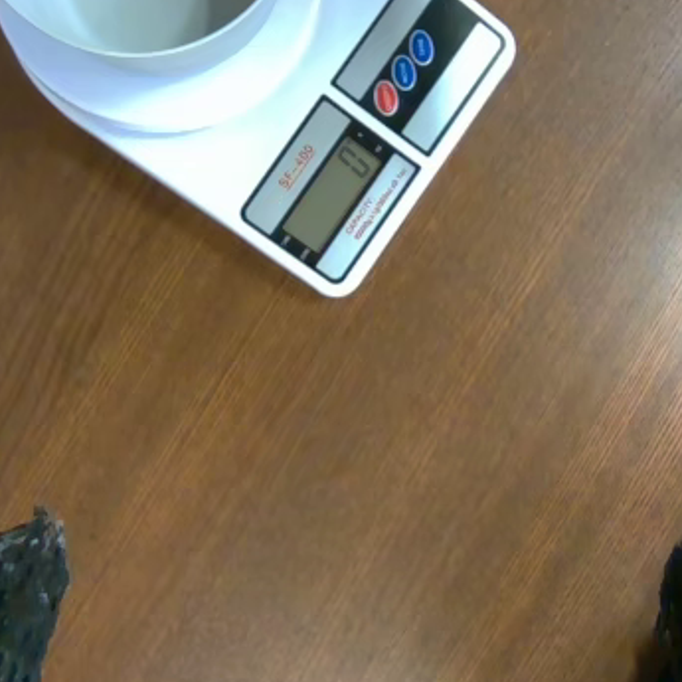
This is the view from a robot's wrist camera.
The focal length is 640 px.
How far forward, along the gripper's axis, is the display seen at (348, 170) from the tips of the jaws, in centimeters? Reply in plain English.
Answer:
Along where the gripper points, the separation between its tips and the display seen at (348, 170) is 22.7 cm.
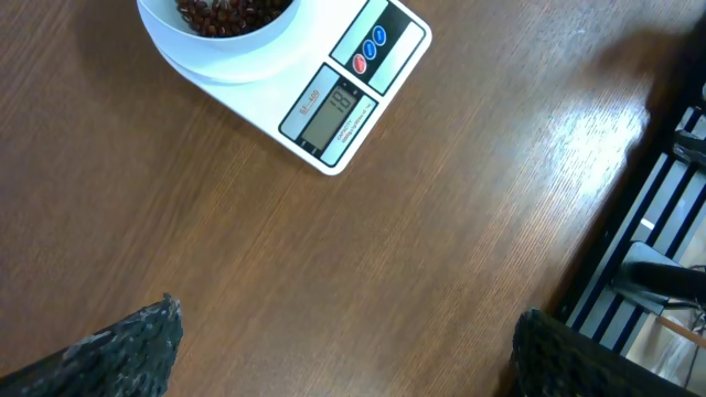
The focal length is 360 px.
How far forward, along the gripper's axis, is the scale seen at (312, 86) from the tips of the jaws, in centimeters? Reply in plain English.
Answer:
Along where the gripper points, the separation between its tips and the scale seen at (312, 86) is 22.9 cm.
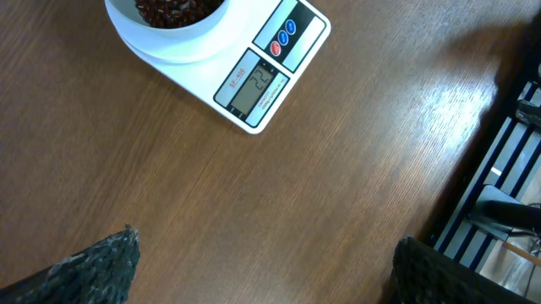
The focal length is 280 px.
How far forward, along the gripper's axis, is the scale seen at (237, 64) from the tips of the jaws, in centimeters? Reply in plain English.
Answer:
Along where the gripper points, the separation between its tips and the scale seen at (237, 64) is 22.9 cm.
